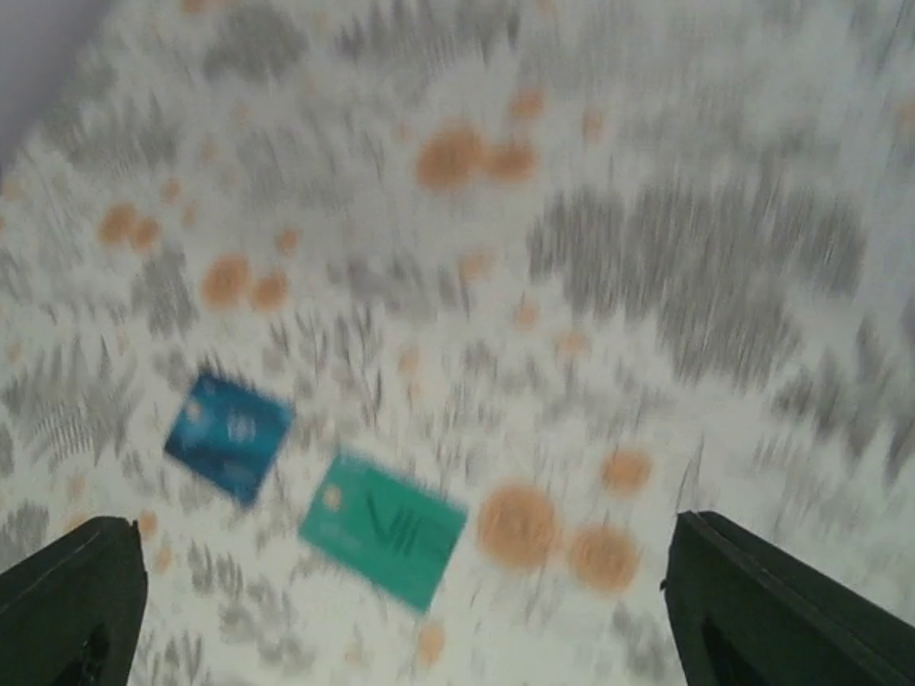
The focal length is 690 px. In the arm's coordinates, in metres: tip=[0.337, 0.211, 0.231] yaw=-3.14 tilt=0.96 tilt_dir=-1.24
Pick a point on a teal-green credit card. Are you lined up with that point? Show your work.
Teal-green credit card: at (378, 525)
Spot straight below the gripper: (654, 607)
Offset right in the image ≈ -0.129 m
Offset up in the image ≈ 0.040 m
Image right, in the arm's axes = (cos(yaw), sin(yaw)) = (cos(-3.14), sin(-3.14)) = (-1.000, -0.002)
Image up, in the arm's axes = (-sin(yaw), cos(yaw)) = (0.002, -1.000)
Move = offset right · image right + offset up · image up = -0.129 · (-1.000, -0.002) + 0.040 · (0.002, -1.000) = (0.129, -0.040) m
Target = tip + move = (0.337, 0.211) + (0.129, -0.040) = (0.466, 0.171) m
Distance to move = √(0.129² + (-0.040)²) = 0.135 m
Lined up (within 0.02 m)? 0.135 ≥ 0.02, so no
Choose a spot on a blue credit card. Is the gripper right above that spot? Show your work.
Blue credit card: at (232, 422)
Spot straight below the gripper: (654, 607)
Offset right in the image ≈ -0.230 m
Offset up in the image ≈ 0.105 m
Image right, in the arm's axes = (cos(yaw), sin(yaw)) = (cos(-3.14), sin(-3.14)) = (-1.000, -0.002)
Image up, in the arm's axes = (-sin(yaw), cos(yaw)) = (0.002, -1.000)
Move = offset right · image right + offset up · image up = -0.230 · (-1.000, -0.002) + 0.105 · (0.002, -1.000) = (0.230, -0.105) m
Target = tip + move = (0.337, 0.211) + (0.230, -0.105) = (0.567, 0.106) m
Distance to move = √(0.230² + (-0.105)²) = 0.253 m
Lined up (within 0.02 m)? 0.253 ≥ 0.02, so no
